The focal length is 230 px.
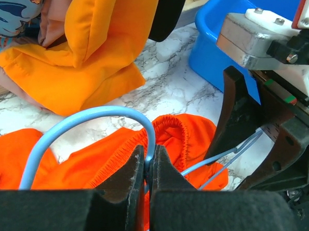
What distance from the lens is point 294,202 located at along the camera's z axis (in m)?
0.430

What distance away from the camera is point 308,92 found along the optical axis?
0.503 ft

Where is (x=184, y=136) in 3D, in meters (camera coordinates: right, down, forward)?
(0.045, 0.030, 0.331)

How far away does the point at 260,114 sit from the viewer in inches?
9.01

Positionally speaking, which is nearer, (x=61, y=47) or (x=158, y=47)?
(x=61, y=47)

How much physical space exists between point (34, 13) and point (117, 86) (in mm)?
199

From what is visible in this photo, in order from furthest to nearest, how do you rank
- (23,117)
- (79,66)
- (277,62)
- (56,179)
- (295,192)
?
(295,192), (23,117), (56,179), (79,66), (277,62)

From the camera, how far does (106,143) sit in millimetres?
363

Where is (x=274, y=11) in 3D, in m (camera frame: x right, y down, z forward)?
(0.337, -0.294, 0.623)

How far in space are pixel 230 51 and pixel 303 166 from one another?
11.6 cm

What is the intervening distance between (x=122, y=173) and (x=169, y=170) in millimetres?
20

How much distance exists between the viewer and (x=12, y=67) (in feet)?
1.055

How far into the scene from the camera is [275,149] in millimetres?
173

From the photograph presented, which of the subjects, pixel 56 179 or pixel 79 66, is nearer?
pixel 79 66

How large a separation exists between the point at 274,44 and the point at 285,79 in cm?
4.7

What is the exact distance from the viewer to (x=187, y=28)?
0.546m

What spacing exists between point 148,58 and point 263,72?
0.324 m

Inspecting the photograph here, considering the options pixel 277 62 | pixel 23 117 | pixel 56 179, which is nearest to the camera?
pixel 277 62

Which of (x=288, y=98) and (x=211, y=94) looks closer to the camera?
(x=288, y=98)

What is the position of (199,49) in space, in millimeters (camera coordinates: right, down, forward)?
(87, -128, 439)

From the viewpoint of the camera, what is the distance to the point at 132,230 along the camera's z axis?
0.188 feet

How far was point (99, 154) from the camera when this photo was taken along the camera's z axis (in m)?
0.349

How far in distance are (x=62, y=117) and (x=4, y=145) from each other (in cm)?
9.2
